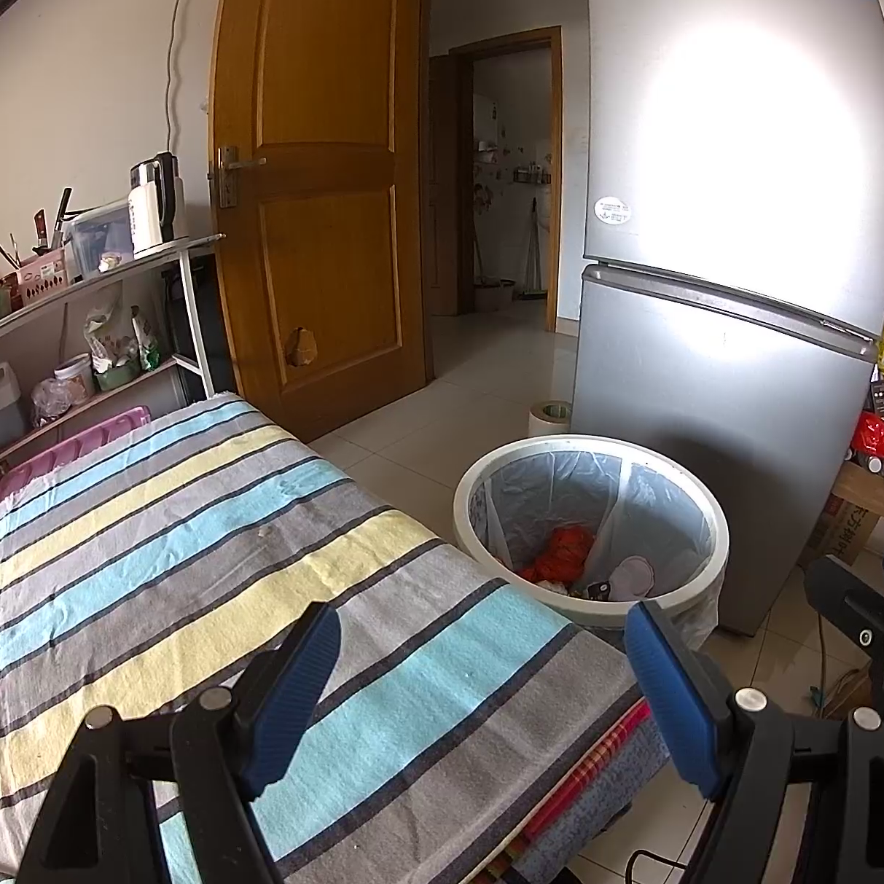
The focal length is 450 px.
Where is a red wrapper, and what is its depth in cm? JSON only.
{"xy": [560, 550], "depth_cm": 49.4}
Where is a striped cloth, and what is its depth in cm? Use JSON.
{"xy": [195, 570], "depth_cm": 25.0}
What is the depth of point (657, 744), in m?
0.179
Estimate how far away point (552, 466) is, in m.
0.475
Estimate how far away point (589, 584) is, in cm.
49.9
